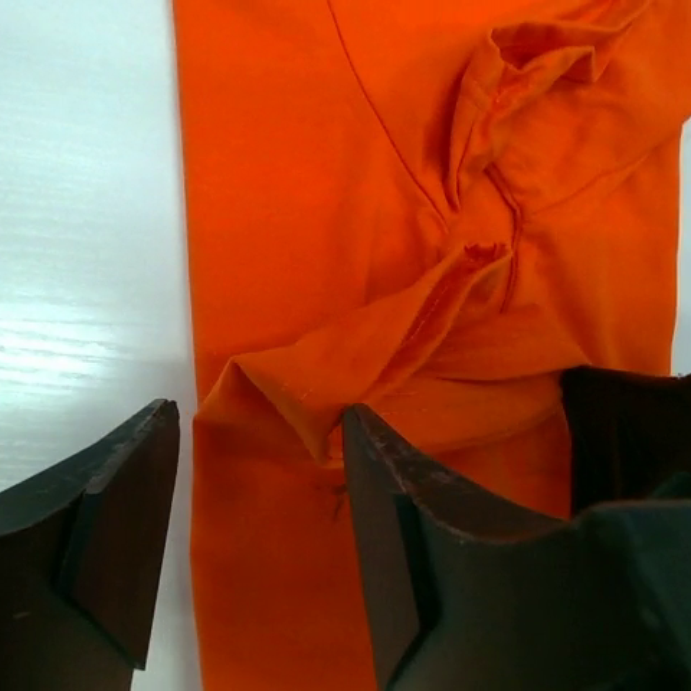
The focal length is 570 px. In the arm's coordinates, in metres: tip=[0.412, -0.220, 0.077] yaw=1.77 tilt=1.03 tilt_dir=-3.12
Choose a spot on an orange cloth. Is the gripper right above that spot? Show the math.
Orange cloth: pixel (432, 186)
Where the gripper would land: (230, 415)
Gap right in the image ~ 0.082 m
Gap up in the image ~ 0.091 m
Image right, in the arm's axes = (cos(yaw), sin(yaw)) = (cos(1.77), sin(1.77)) = (-0.198, 0.980)
Image up, in the arm's axes = (-sin(yaw), cos(yaw)) = (-0.980, -0.198)
Move = gap right * image right + gap up * image up = 0.082 * (-0.198, 0.980) + 0.091 * (-0.980, -0.198) = (-0.105, 0.062) m
Target = tip + move = (0.412, -0.220) + (-0.105, 0.062) = (0.307, -0.158) m
Length of the move = sqrt((-0.105)**2 + 0.062**2) = 0.122 m
Lined up (within 0.02 m)? 0.122 >= 0.02, so no
